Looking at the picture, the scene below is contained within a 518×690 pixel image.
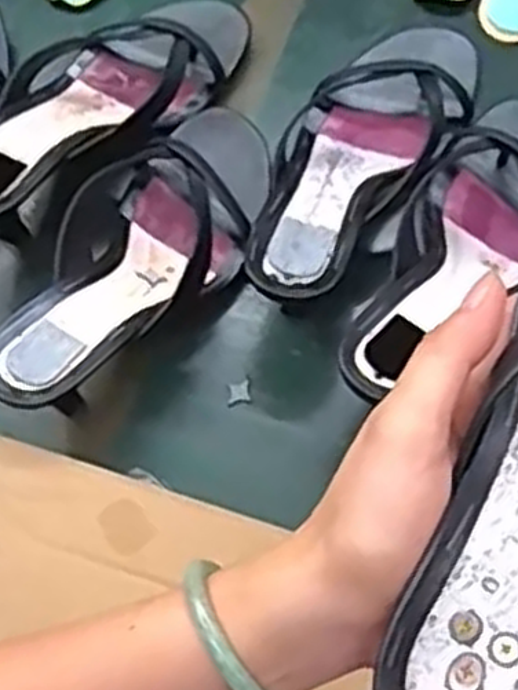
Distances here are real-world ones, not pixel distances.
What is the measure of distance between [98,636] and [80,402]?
10.53 inches

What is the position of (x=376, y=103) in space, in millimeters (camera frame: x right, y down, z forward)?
(74, -151, 661)

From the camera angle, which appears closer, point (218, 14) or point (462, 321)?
point (462, 321)

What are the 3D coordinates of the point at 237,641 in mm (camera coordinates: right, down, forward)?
(-7, 93, 311)

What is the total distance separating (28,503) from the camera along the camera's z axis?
0.52 metres

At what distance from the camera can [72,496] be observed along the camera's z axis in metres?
0.52

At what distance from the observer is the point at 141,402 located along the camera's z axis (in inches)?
22.97

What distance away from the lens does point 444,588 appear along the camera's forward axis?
0.30m

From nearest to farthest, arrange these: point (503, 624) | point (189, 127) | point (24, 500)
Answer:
point (503, 624) → point (24, 500) → point (189, 127)

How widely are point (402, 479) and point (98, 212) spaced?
388 millimetres

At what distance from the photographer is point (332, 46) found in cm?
69.6

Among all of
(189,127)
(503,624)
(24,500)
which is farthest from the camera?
(189,127)

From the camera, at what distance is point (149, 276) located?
59.2cm

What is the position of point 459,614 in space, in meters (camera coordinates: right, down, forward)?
(0.061, 0.082, 0.302)

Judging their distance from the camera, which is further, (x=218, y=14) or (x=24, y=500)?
(x=218, y=14)

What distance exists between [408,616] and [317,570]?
3.0cm

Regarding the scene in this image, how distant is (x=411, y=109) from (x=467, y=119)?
0.125ft

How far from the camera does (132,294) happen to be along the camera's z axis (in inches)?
22.58

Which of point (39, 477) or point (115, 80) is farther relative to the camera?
point (115, 80)

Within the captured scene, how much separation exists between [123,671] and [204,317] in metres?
0.31

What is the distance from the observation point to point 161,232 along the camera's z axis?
2.049 ft

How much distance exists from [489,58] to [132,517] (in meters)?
0.38

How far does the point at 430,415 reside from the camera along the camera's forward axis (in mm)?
301
